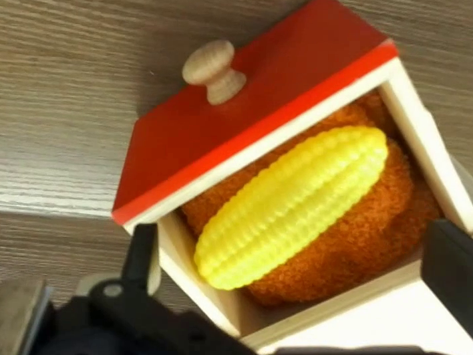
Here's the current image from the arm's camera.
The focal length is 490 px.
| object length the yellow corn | 93 mm |
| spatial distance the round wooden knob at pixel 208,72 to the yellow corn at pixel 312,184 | 63 mm |
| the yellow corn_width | 33 mm |
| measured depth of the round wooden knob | 202 mm |
